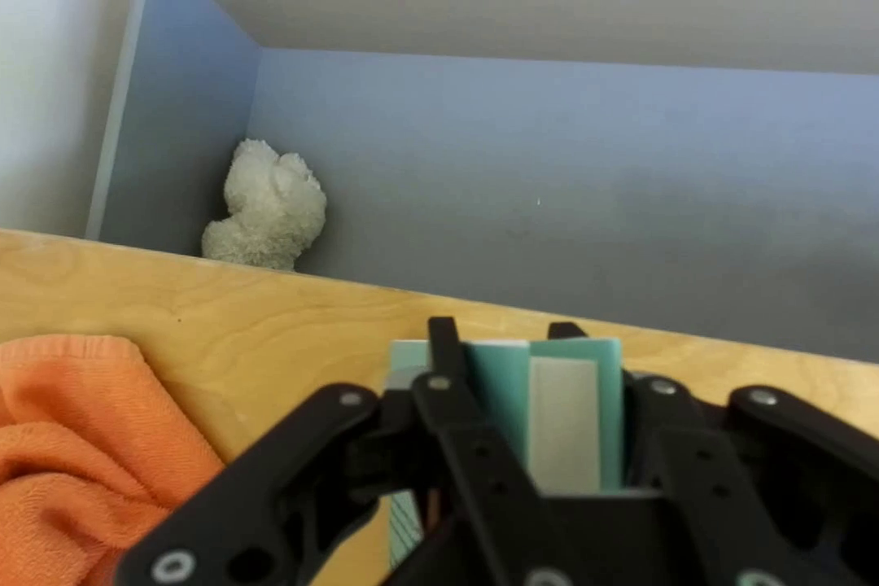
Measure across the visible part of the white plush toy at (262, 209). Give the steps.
Physical size ≈ 8.4 cm
Endpoints: (225, 195), (320, 231)
Size in the image = √((320 - 225)² + (231 - 195)²) = 102 px
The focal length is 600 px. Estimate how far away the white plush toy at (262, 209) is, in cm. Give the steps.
Depth = focal length × physical size / size in the image = 600 × 8.4 / 102 = 49.4 cm
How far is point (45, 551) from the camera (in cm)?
24.6
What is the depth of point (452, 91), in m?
0.523
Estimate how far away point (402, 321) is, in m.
0.281
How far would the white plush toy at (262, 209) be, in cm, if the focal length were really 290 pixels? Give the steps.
Depth = focal length × physical size / size in the image = 290 × 8.4 / 102 = 23.9 cm
